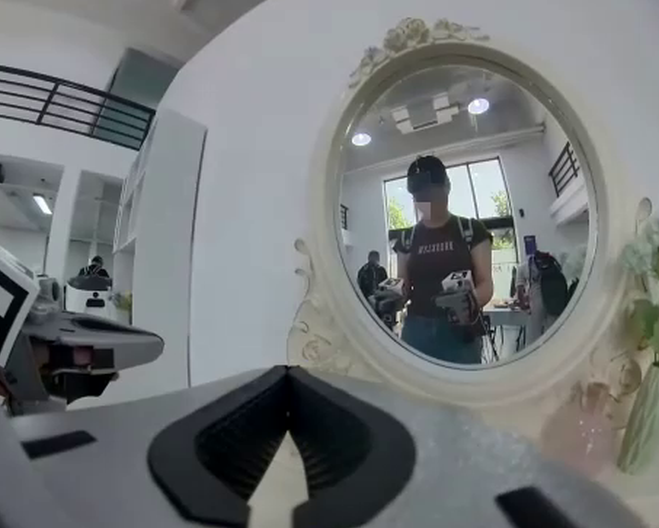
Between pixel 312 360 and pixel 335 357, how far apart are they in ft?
0.156

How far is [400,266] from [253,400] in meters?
0.365

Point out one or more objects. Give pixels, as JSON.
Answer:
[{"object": "mirror", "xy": [476, 214]}]

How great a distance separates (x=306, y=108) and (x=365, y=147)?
0.248m

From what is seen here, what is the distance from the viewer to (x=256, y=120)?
0.680m

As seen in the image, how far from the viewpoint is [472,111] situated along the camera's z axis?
0.351 metres

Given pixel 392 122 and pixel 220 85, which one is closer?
pixel 392 122

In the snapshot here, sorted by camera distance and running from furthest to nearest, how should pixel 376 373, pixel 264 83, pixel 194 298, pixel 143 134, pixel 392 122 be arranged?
pixel 143 134
pixel 194 298
pixel 264 83
pixel 392 122
pixel 376 373

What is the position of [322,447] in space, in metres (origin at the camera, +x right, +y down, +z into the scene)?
(0.000, 0.077, 0.077)

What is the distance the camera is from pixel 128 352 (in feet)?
0.428

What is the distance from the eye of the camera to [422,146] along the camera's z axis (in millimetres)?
404

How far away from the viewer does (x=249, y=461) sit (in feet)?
0.226

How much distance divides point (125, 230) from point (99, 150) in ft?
7.289

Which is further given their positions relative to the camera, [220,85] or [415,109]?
[220,85]

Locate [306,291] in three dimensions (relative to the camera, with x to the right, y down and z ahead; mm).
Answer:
(-48, 58, 455)

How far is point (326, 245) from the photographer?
429mm

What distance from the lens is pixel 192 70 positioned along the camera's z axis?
148.4 cm

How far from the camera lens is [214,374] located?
704 millimetres
